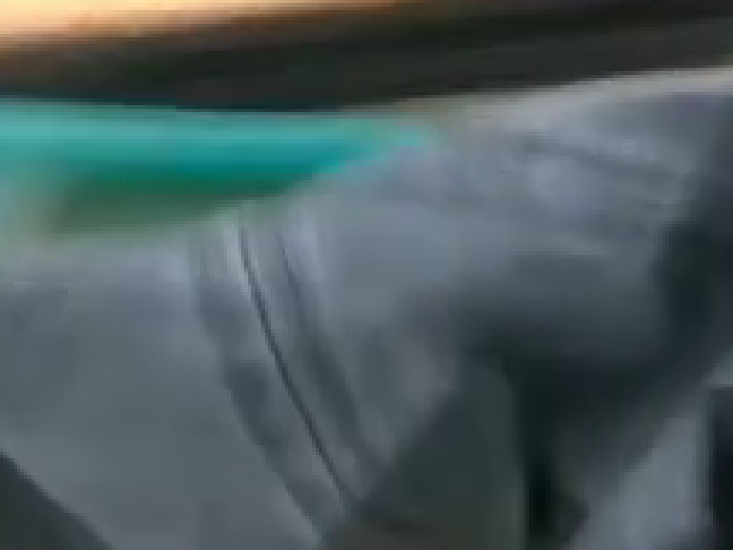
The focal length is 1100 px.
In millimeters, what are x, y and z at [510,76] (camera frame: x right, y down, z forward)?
(31, -42, 228)

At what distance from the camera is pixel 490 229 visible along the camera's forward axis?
175 mm

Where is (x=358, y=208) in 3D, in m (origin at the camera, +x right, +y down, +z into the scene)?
(-0.001, -0.011, 0.179)

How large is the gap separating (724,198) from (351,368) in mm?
67

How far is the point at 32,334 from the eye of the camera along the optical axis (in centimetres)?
20.3

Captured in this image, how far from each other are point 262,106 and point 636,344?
101mm

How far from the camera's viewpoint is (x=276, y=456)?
0.19 m

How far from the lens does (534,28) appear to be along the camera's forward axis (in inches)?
8.93

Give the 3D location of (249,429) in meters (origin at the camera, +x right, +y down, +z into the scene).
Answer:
(-0.019, 0.026, 0.194)

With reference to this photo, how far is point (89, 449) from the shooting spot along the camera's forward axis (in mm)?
206

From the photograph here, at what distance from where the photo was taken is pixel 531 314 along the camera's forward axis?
176 mm

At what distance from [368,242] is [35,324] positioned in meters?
0.06

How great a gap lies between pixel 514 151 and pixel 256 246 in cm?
4.5

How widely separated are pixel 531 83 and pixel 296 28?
50 millimetres

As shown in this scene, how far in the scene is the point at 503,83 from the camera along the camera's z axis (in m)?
0.23

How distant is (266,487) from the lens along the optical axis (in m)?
0.20

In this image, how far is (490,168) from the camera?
0.570 feet
